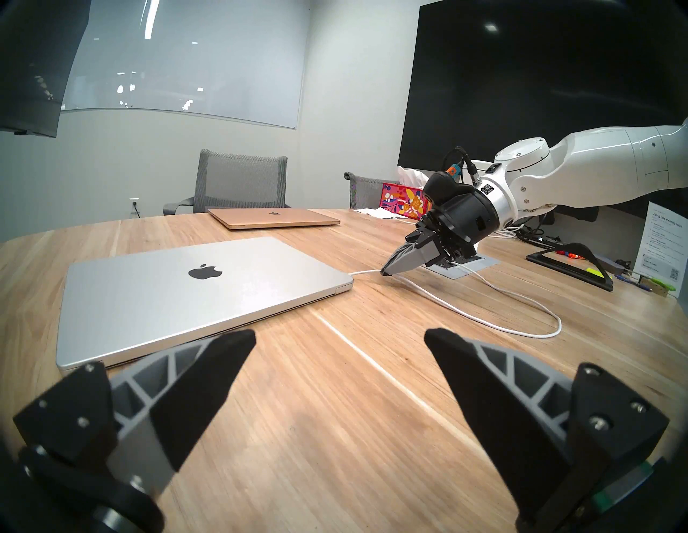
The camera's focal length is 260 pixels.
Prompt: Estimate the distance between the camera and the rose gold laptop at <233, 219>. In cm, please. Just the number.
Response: 59

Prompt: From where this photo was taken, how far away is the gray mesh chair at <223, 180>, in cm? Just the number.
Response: 129

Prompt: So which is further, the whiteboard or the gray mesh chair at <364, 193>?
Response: whiteboard

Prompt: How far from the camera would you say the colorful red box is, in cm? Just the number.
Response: 102

